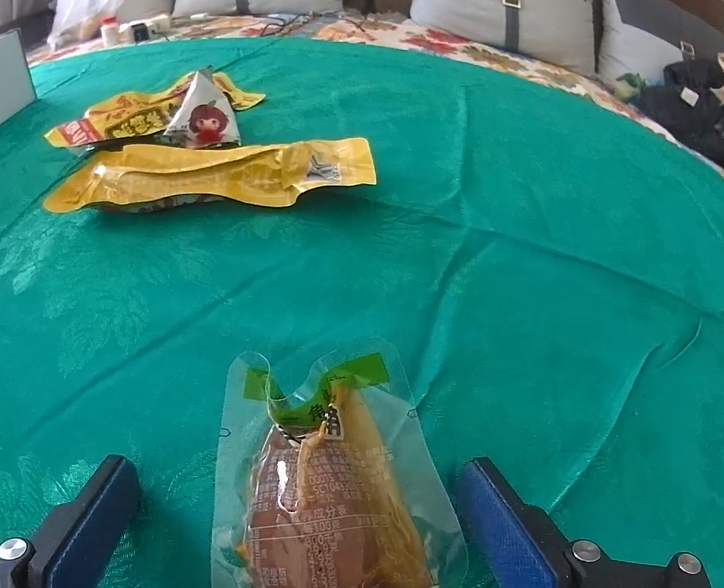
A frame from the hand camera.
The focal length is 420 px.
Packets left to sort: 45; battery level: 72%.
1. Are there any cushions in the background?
Yes, there are grey cushions at the back.
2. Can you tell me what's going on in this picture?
A gripper is positioned around a clear vacuum-sealed packet of brown food on a green cloth, with yellow snack packets and a small white pyramid-shaped pack further back and grey cushions behind.
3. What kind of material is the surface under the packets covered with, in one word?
Cloth
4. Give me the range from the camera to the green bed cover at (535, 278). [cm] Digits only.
18.1
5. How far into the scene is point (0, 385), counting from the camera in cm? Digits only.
11.0
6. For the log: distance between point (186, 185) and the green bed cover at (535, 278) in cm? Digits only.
16.6
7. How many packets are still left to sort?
There are 45 packets left to sort.
